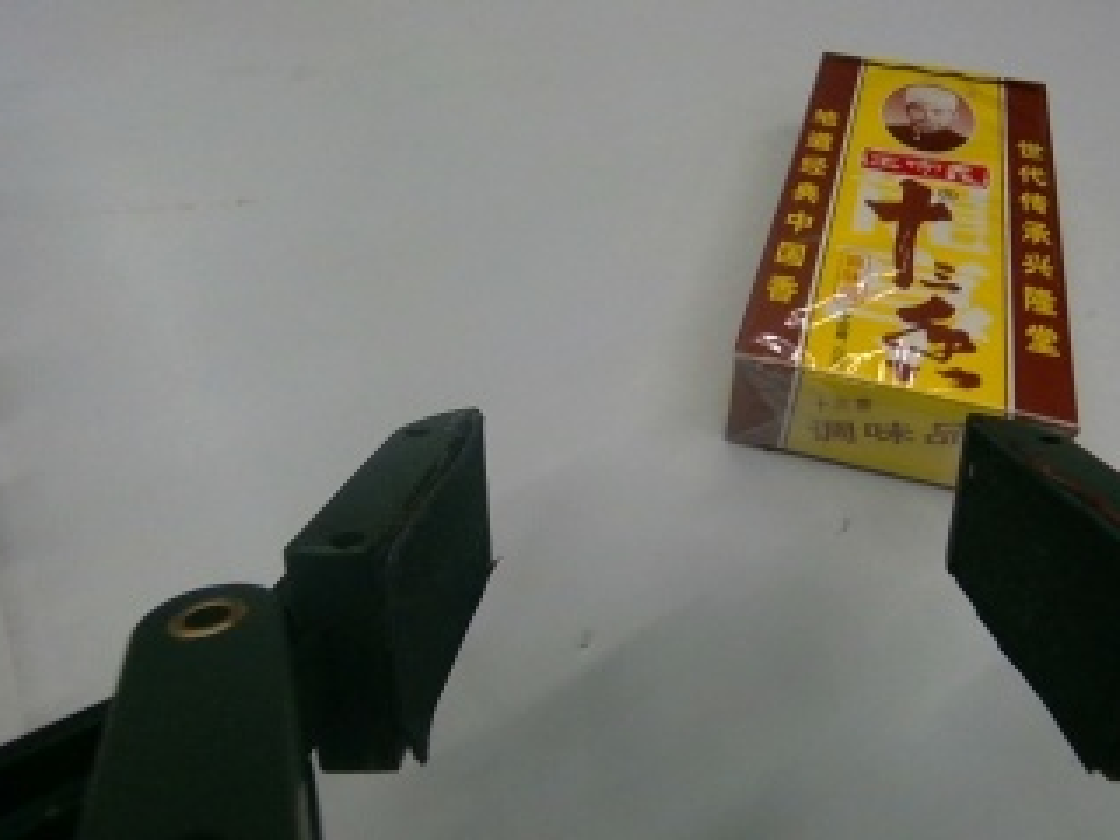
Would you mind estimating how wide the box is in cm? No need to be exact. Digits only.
6

